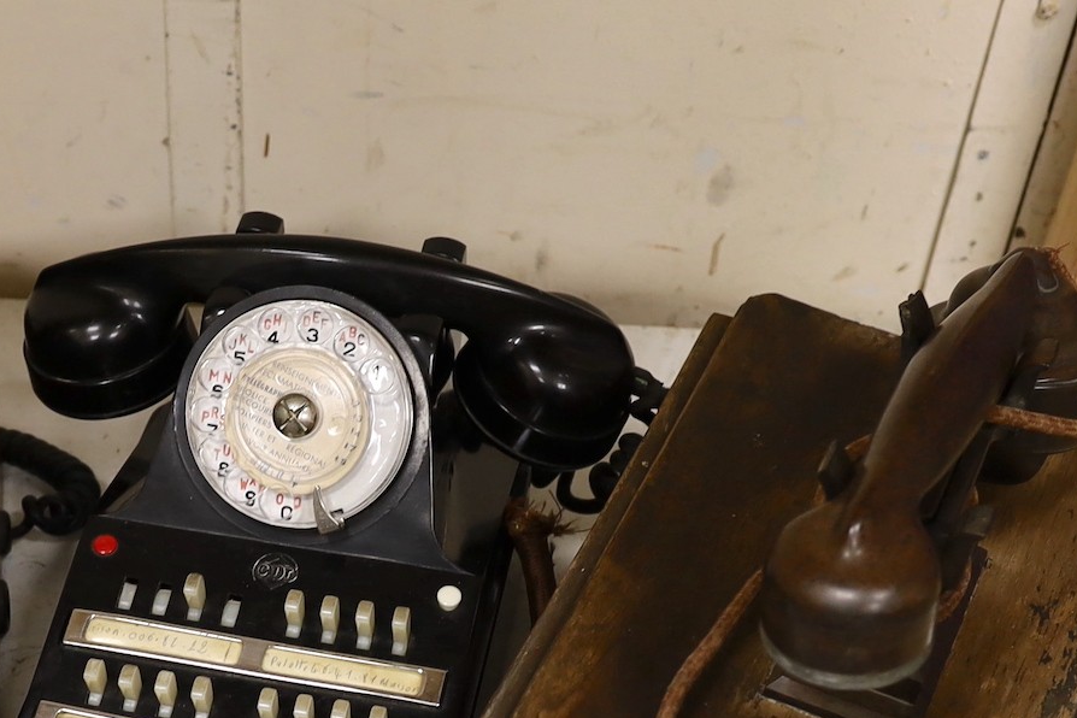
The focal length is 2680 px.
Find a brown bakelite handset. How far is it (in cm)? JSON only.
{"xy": [929, 472], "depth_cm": 78.4}
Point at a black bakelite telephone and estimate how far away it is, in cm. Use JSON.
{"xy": [277, 593], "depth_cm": 97.2}
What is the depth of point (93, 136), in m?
1.17
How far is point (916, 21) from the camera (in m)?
1.12
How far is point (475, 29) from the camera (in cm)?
112.7
